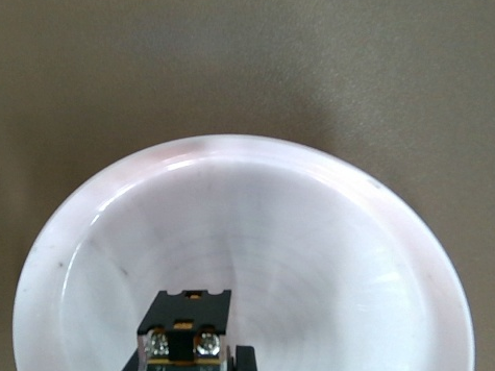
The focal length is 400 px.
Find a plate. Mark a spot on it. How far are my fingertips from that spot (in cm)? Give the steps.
Where the fingertips would meet: at (196, 370), depth ≈ 16.4 cm
Plate: at (351, 307), depth ≈ 16.6 cm
Forward = object depth - fingertip depth = 16.6 - 16.4 = 0.2 cm
Right of the fingertips ≈ 6.4 cm
Down from the fingertips ≈ -2.5 cm
Straight-line distance = sqrt(forward^2 + right^2 + down^2) = sqrt(0.2^2 + 6.4^2 + (-2.5)^2) = 6.9 cm
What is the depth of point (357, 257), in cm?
15.9
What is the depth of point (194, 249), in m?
0.168
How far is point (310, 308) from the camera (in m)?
0.169
